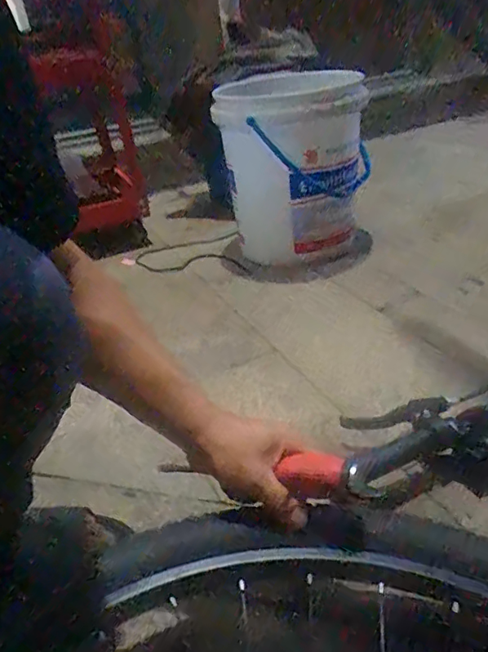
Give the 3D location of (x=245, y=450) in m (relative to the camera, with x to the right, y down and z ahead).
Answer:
(0.001, 0.103, 0.429)

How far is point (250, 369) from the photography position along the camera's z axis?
78.7 centimetres

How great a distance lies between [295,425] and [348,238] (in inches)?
18.49

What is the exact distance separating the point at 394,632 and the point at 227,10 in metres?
1.258

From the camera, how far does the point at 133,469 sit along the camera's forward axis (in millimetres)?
644

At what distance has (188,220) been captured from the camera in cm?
129.0

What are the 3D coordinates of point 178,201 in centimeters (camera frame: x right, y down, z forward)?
(-17.1, -32.3, 134.7)

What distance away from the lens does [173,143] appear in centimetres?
133.9

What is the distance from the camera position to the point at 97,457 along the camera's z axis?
662 mm

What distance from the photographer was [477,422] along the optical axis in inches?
22.56

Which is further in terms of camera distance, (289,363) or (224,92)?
(224,92)

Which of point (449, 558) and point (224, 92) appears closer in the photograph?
point (449, 558)

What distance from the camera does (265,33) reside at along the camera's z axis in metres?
1.178

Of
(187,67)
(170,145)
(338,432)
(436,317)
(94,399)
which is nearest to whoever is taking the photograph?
(338,432)

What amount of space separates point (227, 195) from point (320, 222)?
0.228 metres

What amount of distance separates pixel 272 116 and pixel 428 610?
0.899 m

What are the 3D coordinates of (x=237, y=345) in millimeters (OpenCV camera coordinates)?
(-10, 32, 858)

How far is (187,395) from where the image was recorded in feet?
1.447

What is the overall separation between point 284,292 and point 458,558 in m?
0.658

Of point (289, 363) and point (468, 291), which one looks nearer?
point (289, 363)

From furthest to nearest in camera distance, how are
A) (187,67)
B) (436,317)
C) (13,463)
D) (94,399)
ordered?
(187,67) > (436,317) > (94,399) > (13,463)

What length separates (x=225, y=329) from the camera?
890mm

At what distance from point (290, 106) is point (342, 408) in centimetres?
62.1
